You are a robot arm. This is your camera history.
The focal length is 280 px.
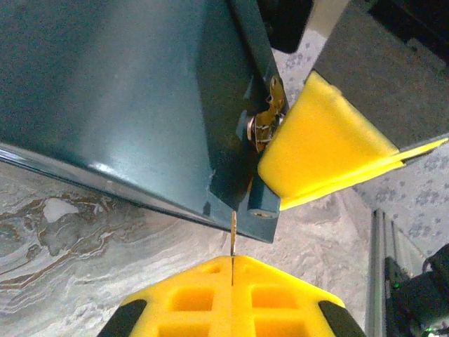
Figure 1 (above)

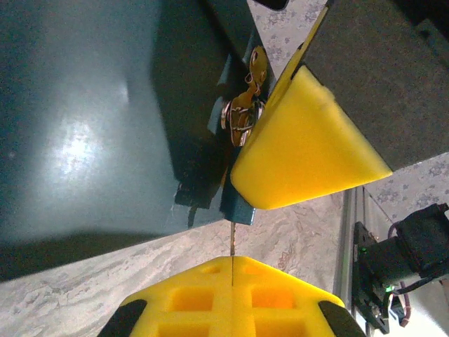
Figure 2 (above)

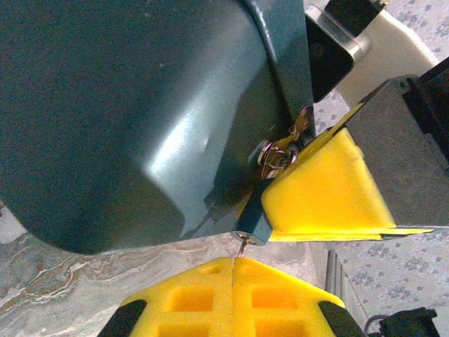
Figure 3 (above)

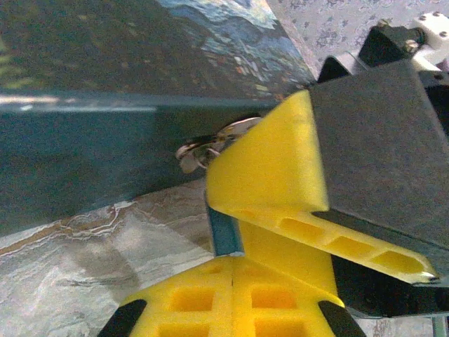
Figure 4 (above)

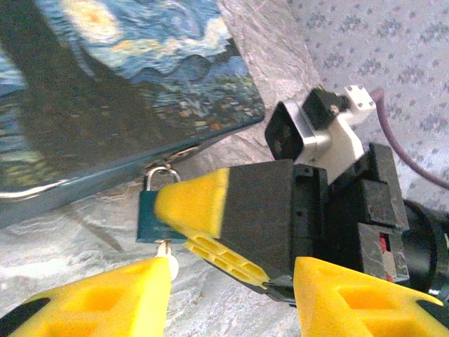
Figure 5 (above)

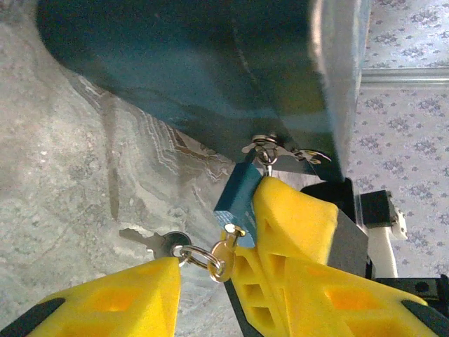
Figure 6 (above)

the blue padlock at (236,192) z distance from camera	3.7 inches.
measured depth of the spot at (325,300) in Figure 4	2.5 inches.
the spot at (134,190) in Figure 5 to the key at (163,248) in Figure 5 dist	2.6 inches.
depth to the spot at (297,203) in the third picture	3.2 inches.
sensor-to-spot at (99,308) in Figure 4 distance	3.9 inches.
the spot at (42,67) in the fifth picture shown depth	3.6 inches.
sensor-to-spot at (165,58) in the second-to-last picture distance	5.3 inches.
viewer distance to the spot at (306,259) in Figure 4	4.2 inches.
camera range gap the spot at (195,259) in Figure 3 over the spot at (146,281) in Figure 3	2.1 inches.
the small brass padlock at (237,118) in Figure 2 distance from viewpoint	3.4 inches.
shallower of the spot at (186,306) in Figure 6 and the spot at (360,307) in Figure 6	The spot at (360,307) in Figure 6.
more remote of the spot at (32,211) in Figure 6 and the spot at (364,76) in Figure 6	The spot at (364,76) in Figure 6.
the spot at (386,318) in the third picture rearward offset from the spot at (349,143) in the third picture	12.1 inches.
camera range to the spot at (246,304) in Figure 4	2.5 inches.
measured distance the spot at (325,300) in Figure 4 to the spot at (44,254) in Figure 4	3.6 inches.
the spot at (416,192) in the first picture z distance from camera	24.7 inches.
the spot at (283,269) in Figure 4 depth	4.2 inches.
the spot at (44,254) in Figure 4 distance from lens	3.7 inches.
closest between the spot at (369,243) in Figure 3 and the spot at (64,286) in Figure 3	The spot at (64,286) in Figure 3.
